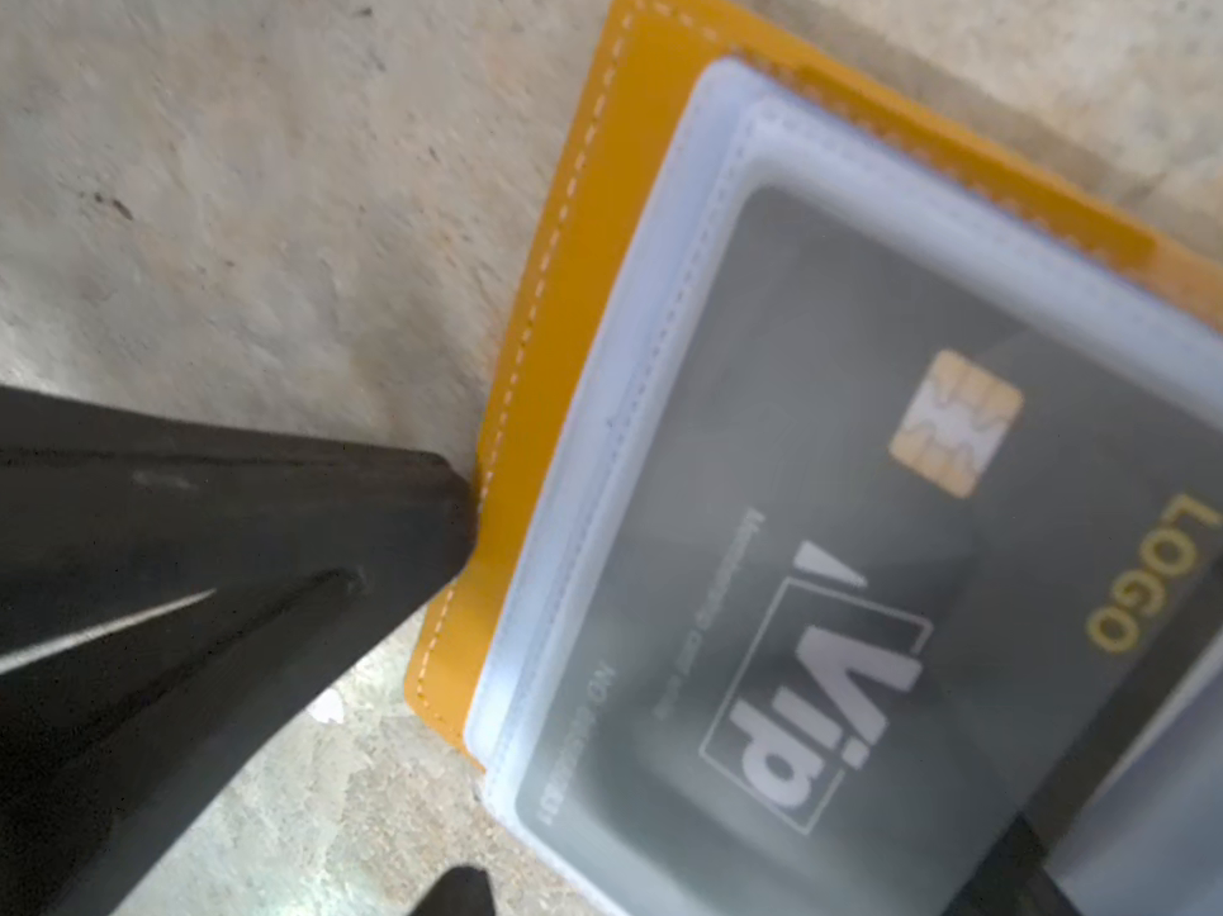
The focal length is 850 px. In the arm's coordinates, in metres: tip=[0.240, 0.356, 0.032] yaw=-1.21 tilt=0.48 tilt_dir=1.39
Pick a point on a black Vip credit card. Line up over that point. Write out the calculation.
Black Vip credit card: pixel (871, 611)
Going straight down, the gripper lands at: (763, 856)
Offset right in the picture ≈ 0.012 m
Offset up in the picture ≈ 0.033 m
Picture right, in the arm's axes = (cos(yaw), sin(yaw)) = (cos(-1.21), sin(-1.21)) = (0.353, -0.936)
Picture up, in the arm's axes = (-sin(yaw), cos(yaw)) = (0.936, 0.353)
Move = offset right × picture right + offset up × picture up = 0.012 × (0.353, -0.936) + 0.033 × (0.936, 0.353) = (0.035, 0.000) m
Target = tip + move = (0.240, 0.356) + (0.035, 0.000) = (0.275, 0.356) m
Length of the move = √(0.035² + 0.000²) = 0.035 m
Lined up before moving (within 0.02 m)? 0.035 ≥ 0.02, so no
